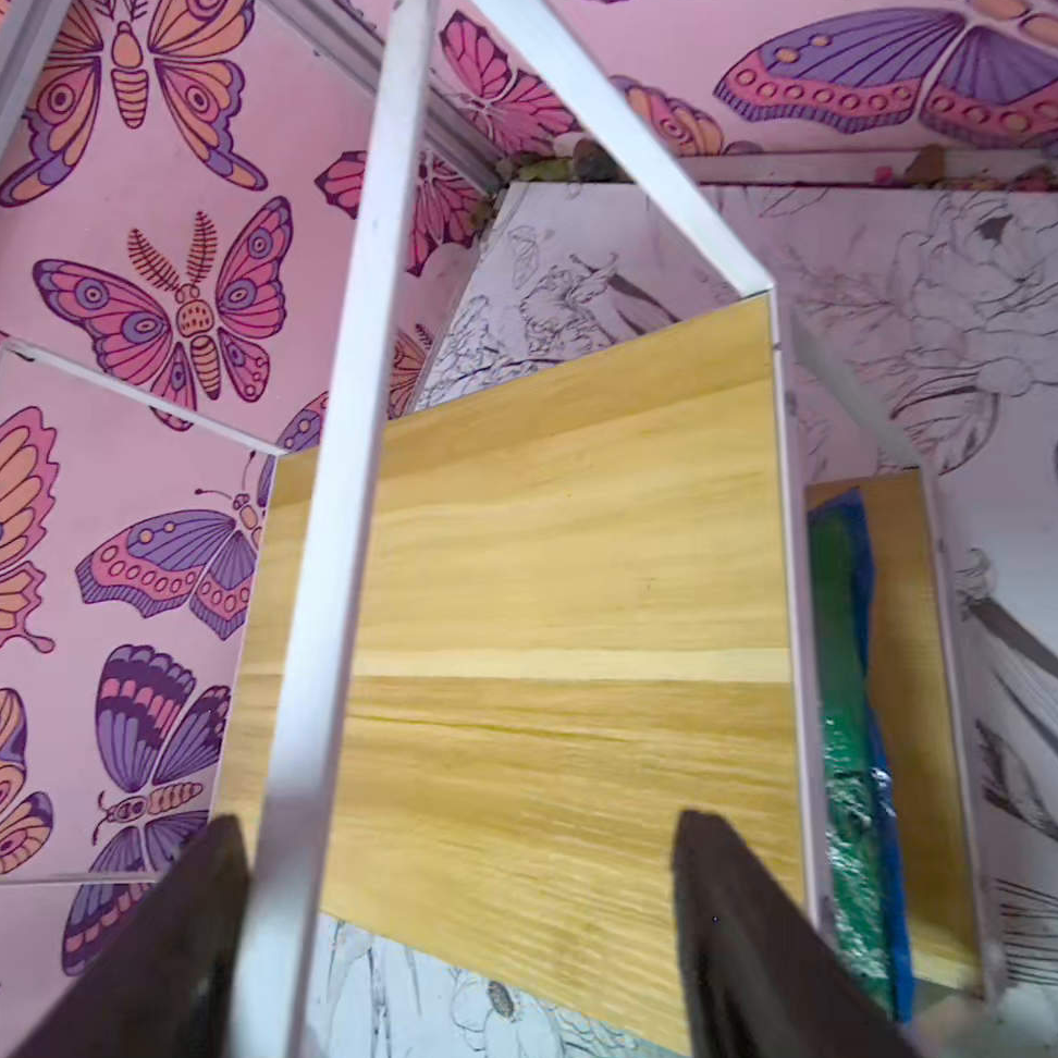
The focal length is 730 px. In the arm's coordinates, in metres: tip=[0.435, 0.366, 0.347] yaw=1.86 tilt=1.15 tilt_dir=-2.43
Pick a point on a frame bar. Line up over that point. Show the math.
Frame bar: at (333, 705)
Spot straight below the gripper: (1011, 893)
Offset right in the picture ≈ -0.007 m
Offset up in the picture ≈ 0.016 m
Picture right, in the arm's axes = (cos(yaw), sin(yaw)) = (cos(1.86), sin(1.86)) = (-0.285, 0.958)
Picture up, in the arm's axes = (-sin(yaw), cos(yaw)) = (-0.958, -0.285)
Move = offset right * picture right + offset up * picture up = -0.007 * (-0.285, 0.958) + 0.016 * (-0.958, -0.285) = (-0.013, -0.011) m
Goal = tip + move = (0.435, 0.366) + (-0.013, -0.011) = (0.422, 0.355) m
Distance to move = sqrt((-0.013)^2 + (-0.011)^2) = 0.017 m
Lined up before the move (within 0.02 m)? 0.017 < 0.02, so yes
